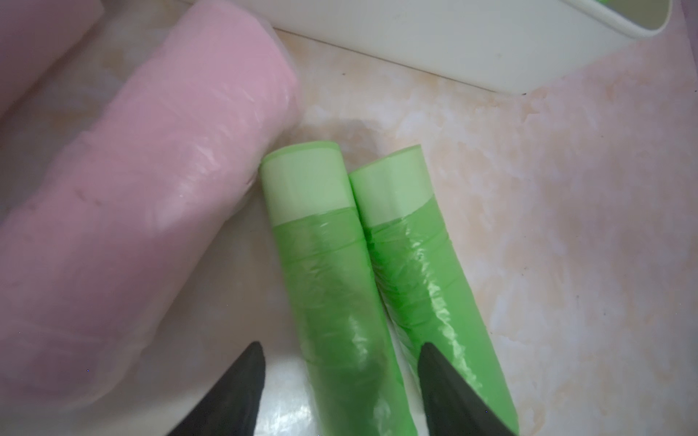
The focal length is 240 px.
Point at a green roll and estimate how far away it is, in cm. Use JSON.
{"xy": [354, 376], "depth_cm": 9.6}
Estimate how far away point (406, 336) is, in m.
0.121
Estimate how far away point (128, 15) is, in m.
0.115
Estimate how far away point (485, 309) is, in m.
0.170
